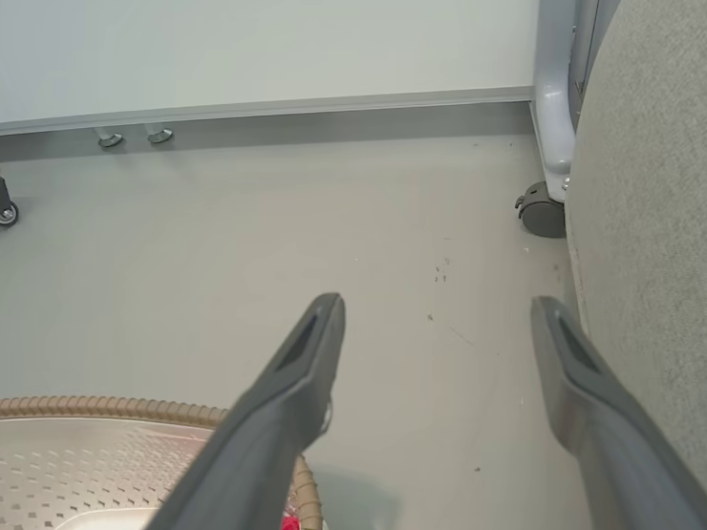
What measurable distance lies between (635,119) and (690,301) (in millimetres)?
106

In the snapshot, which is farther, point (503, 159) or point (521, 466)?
point (503, 159)

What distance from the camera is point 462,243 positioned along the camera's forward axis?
1.706 feet

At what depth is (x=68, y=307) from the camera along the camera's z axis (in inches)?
22.99

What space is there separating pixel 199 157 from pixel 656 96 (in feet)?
2.19

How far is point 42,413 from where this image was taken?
0.30 m

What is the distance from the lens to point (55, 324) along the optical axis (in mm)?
572

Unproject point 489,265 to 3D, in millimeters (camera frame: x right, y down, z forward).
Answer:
(147, 1, 489)

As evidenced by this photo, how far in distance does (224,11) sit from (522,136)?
0.41 m

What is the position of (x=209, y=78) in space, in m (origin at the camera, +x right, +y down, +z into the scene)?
(-0.188, -0.246, 0.649)

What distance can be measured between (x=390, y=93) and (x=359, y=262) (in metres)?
0.24

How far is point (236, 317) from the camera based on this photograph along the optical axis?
0.52m

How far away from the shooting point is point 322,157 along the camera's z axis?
68.3 centimetres

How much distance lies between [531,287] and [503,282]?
0.094 feet

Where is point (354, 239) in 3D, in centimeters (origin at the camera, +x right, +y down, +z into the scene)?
(0.3, -3.0, 56.0)

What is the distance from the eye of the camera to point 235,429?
7.6 cm

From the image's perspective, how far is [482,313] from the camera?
1.484 ft

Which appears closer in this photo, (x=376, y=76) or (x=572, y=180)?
(x=572, y=180)

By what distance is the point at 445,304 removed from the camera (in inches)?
18.51

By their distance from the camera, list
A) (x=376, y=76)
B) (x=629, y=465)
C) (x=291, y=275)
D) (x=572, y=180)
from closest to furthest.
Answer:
(x=629, y=465) < (x=572, y=180) < (x=291, y=275) < (x=376, y=76)

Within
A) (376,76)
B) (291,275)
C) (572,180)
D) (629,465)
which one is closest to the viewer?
(629,465)

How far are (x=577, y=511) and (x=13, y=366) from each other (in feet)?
1.89

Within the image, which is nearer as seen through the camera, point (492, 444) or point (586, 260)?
point (586, 260)
